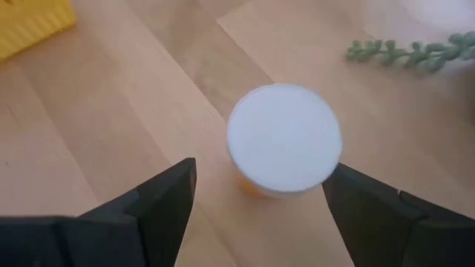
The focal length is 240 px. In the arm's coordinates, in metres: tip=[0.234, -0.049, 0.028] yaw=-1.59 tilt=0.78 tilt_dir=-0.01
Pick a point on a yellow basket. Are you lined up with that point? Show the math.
Yellow basket: pixel (33, 18)
Where the gripper would land if it went straight down: (260, 172)
Gap right in the image ≈ -0.147 m
Gap up in the image ≈ 0.104 m
Image right, in the arm's axes = (cos(yaw), sin(yaw)) = (cos(-1.59), sin(-1.59)) = (-0.019, -1.000)
Image up, in the arm's axes = (-sin(yaw), cos(yaw)) = (1.000, -0.019)
Move = gap right · image right + gap up · image up = -0.147 · (-0.019, -1.000) + 0.104 · (1.000, -0.019) = (0.107, 0.145) m
Goal = tip + move = (0.234, -0.049) + (0.107, 0.145) = (0.341, 0.096) m
Distance to move = √(0.107² + 0.145²) = 0.180 m
Lined up (within 0.02 m)? 0.180 ≥ 0.02, so no
